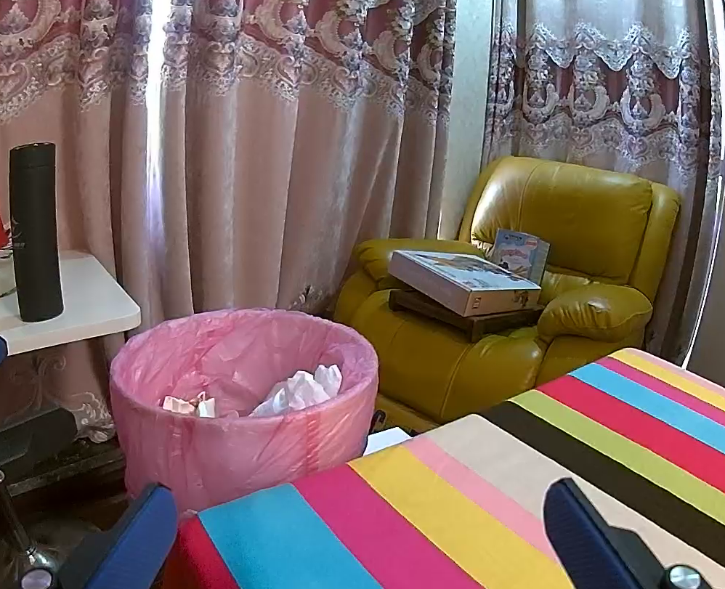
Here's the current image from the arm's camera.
> What's the camera's distance to the spot at pixel (384, 61)?
approximately 143.6 centimetres
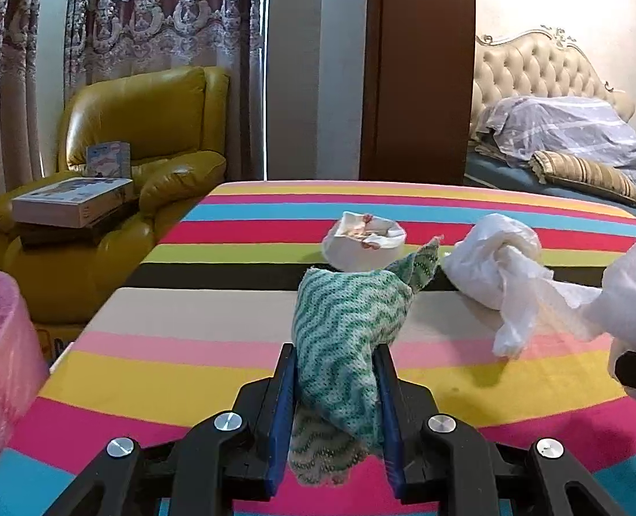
> What's the camera's distance to the spot at pixel (221, 408)?
approximately 16.7 centimetres
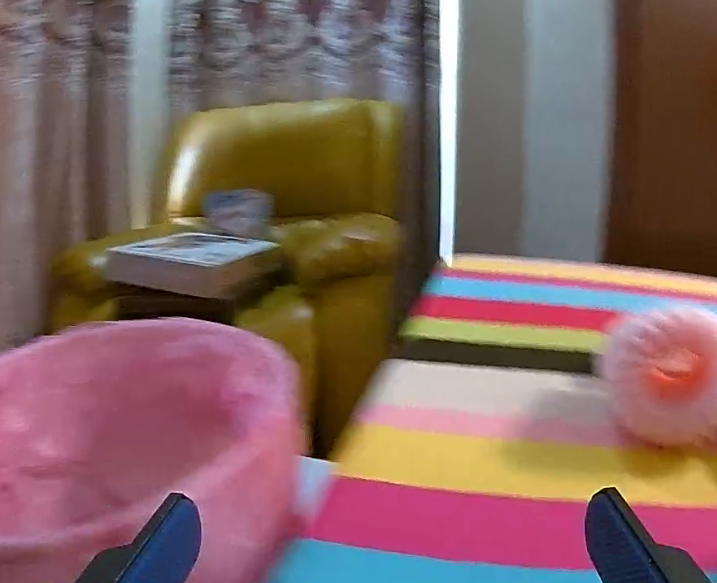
> What's the camera's distance to the spot at pixel (271, 311)?
approximately 106.8 centimetres
